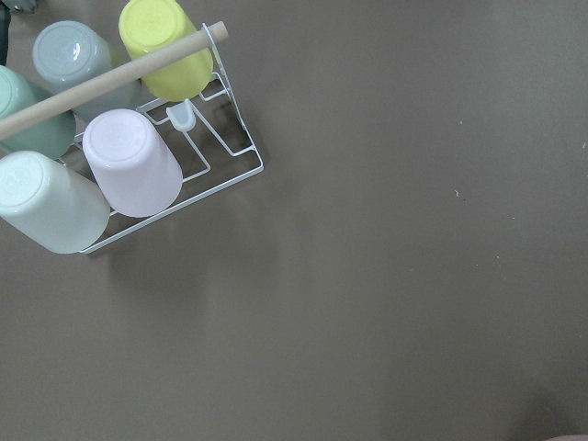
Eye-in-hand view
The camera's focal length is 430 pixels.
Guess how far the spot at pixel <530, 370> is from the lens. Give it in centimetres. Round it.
46 cm.
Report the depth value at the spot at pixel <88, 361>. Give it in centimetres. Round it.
46 cm.
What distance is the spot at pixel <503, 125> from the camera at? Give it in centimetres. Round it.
51 cm.
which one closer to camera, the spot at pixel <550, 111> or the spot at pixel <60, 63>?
The spot at pixel <60, 63>.
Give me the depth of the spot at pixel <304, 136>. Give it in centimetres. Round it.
50 cm.
